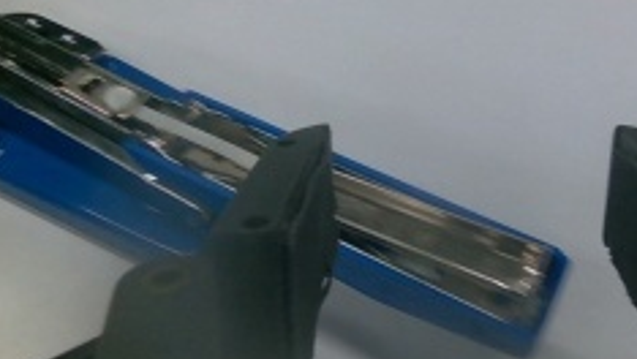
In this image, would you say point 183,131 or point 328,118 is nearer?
point 183,131

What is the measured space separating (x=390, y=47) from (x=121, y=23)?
109 mm

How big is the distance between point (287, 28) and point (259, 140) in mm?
97

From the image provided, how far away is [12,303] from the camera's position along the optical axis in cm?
17.2

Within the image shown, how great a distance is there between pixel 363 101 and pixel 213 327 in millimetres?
158

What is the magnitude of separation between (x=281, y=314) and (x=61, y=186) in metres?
0.129

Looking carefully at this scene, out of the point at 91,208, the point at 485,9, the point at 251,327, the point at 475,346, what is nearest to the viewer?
the point at 251,327

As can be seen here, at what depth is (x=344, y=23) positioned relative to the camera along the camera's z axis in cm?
24.3

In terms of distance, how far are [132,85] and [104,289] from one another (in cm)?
5.7

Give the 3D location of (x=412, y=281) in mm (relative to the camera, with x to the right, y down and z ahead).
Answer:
(21, 22, 130)

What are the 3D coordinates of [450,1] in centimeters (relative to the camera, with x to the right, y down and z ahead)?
(5.8, -7.8, 25.0)

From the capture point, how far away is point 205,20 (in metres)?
0.248

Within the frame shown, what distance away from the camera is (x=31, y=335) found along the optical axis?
0.166m

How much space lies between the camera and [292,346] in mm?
77

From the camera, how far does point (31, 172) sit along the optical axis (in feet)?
0.616

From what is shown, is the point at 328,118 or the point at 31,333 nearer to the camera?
the point at 31,333

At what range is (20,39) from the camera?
19.7 cm

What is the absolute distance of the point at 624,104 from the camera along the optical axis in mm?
204

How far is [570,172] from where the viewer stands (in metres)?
0.186

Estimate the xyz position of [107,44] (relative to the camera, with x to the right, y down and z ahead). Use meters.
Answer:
(-0.080, -0.052, 0.240)

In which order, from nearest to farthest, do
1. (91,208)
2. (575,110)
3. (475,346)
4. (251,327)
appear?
(251,327)
(475,346)
(91,208)
(575,110)

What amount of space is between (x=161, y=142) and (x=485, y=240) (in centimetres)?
8.8

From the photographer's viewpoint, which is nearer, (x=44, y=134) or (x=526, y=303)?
(x=526, y=303)
